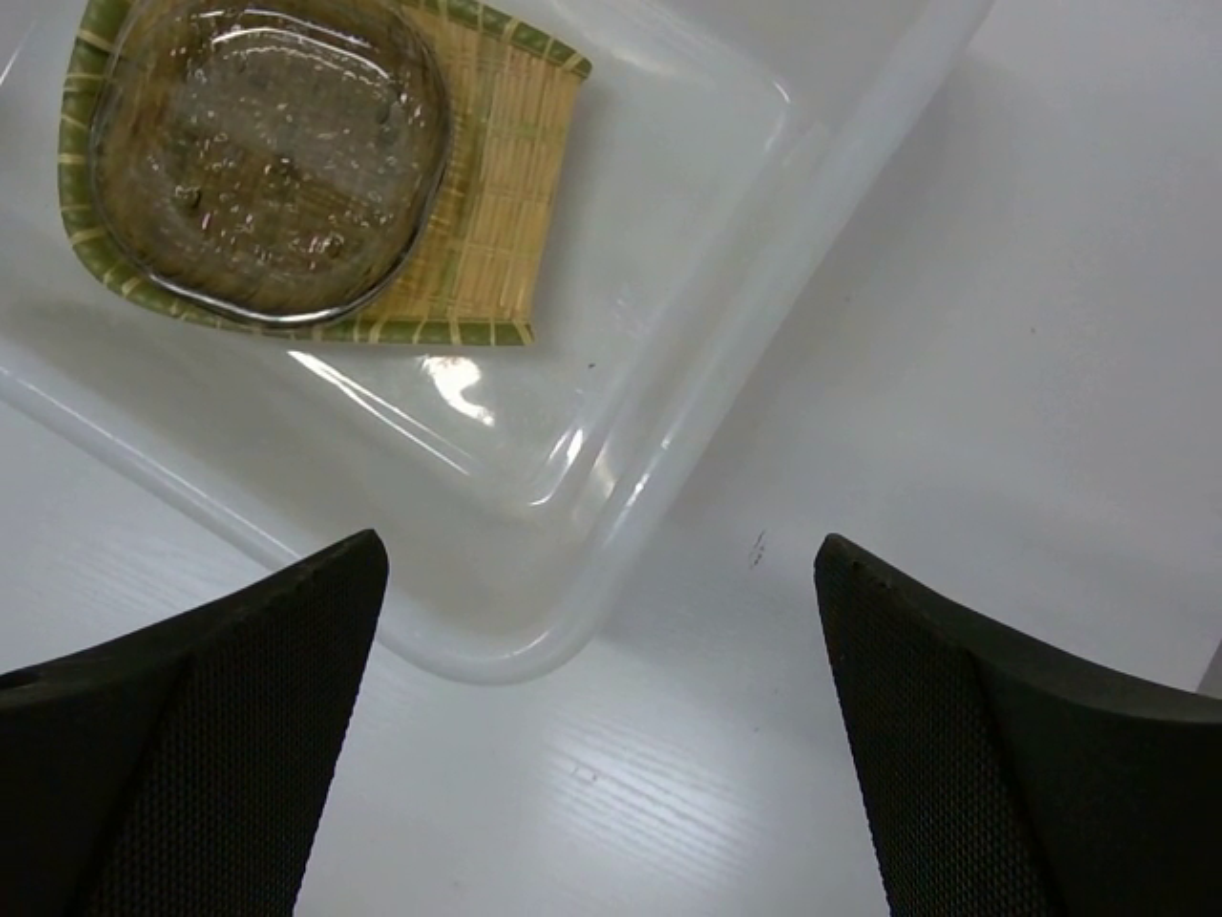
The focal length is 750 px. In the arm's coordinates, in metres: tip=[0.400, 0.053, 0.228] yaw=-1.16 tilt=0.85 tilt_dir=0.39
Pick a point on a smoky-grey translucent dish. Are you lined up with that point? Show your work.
Smoky-grey translucent dish: at (270, 138)
Spot straight below the gripper: (605, 508)
Offset right in the picture ≈ -0.148 m
Offset up in the picture ≈ 0.153 m
Picture right, in the arm's axes = (cos(yaw), sin(yaw)) = (cos(-1.16), sin(-1.16)) = (0.399, -0.917)
Picture up, in the arm's axes = (-sin(yaw), cos(yaw)) = (0.917, 0.399)
Move = offset right * picture right + offset up * picture up = -0.148 * (0.399, -0.917) + 0.153 * (0.917, 0.399) = (0.081, 0.197) m
New position = tip + move = (0.400, 0.053) + (0.081, 0.197) = (0.481, 0.250) m
Length of the move = sqrt(0.081^2 + 0.197^2) = 0.213 m
Lined up (within 0.02 m)? 0.213 >= 0.02, so no
